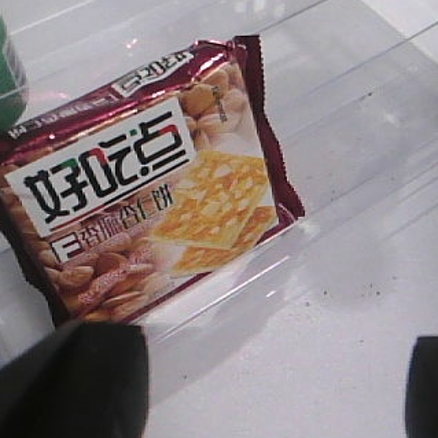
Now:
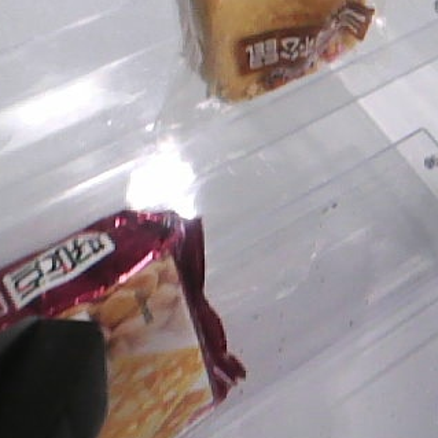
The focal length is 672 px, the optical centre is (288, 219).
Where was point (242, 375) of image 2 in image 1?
[302, 214]
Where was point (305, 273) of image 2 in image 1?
[350, 146]
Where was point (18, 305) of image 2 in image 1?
[125, 96]
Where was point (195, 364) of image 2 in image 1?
[262, 177]
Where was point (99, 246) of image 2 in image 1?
[182, 56]
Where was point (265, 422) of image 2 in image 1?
[324, 252]
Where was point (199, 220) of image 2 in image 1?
[257, 36]
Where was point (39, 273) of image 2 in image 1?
[138, 77]
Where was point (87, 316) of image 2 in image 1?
[177, 101]
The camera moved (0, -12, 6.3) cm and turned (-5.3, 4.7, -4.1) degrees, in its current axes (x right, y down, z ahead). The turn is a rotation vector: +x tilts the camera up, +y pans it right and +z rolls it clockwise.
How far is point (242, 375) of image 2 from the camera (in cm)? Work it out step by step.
Same point in image 1: (302, 214)
Lens distortion: small
Corrected for the turn = (302, 214) rotated by (5.3, -4.7, 4.1) degrees = (249, 151)
Disparity in y = 151 - 375 = -224 px
Pixels from centre = 151 - 219 = -68 px
Depth = (focal length · move down - pixels from centre · move ahead) / disparity = (672 · (-12) - (-68) · 6.3) / (-224) = (-8064 - (-428.4)) / (-224) = -7635.6 / (-224) = 34.1 cm
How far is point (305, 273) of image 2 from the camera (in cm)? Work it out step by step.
Same point in image 1: (350, 146)
Lens distortion: small
Corrected for the turn = (350, 146) rotated by (5.3, -4.7, 4.1) degrees = (303, 86)
Disparity in y = 86 - 273 = -187 px
Pixels from centre = 86 - 219 = -133 px
Depth = (focal length · move down - pixels from centre · move ahead) / disparity = (672 · (-12) - (-133) · 6.3) / (-187) = (-8064 - (-837.9)) / (-187) = -7226.1 / (-187) = 38.6 cm
